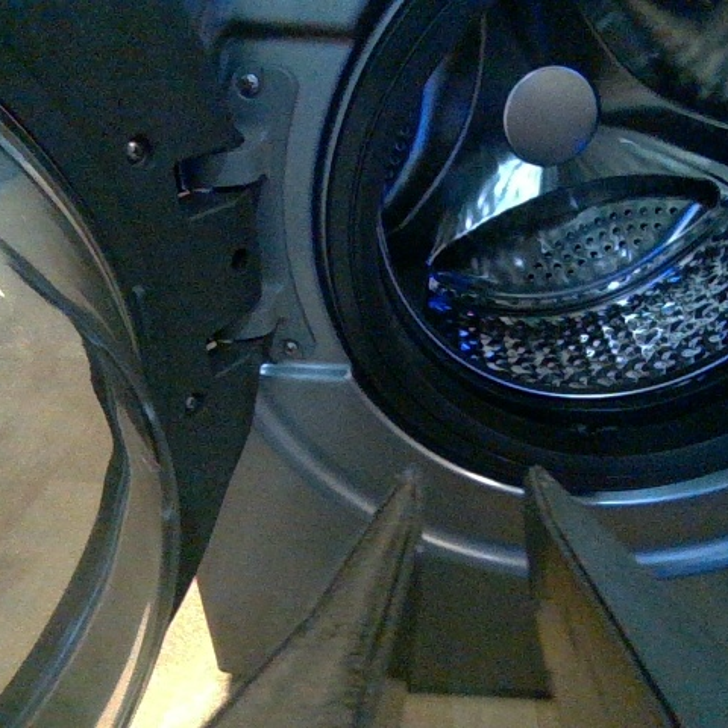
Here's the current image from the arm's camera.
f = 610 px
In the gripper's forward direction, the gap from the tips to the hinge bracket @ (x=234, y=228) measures 203 mm.
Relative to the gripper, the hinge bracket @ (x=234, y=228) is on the left.
